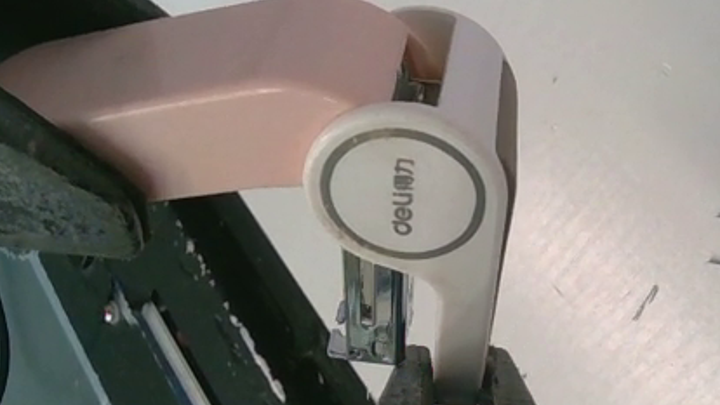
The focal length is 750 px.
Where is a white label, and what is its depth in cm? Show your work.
Location: (404, 186)
Endpoints: (324, 194), (480, 194)
Size in pixels = 480 − 324 = 156 px
Actual size ≈ 2.0 cm
Distance = focal length × actual size / size in pixels = 750 × 2.0 / 156 = 9.6 cm
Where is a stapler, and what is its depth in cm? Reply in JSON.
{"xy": [322, 92], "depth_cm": 8.8}
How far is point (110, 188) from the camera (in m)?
0.095
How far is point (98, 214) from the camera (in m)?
0.096
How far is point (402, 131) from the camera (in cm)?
8.8
